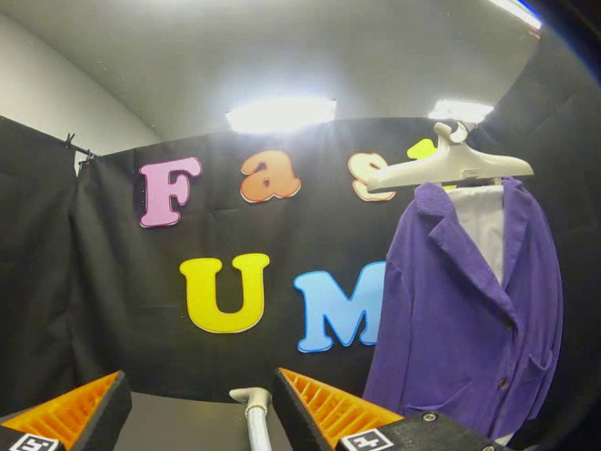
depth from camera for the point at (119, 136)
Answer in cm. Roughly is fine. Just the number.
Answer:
217
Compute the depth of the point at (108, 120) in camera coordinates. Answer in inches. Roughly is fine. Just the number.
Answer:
78
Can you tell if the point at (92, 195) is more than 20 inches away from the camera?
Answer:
Yes.
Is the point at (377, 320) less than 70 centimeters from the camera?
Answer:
No.
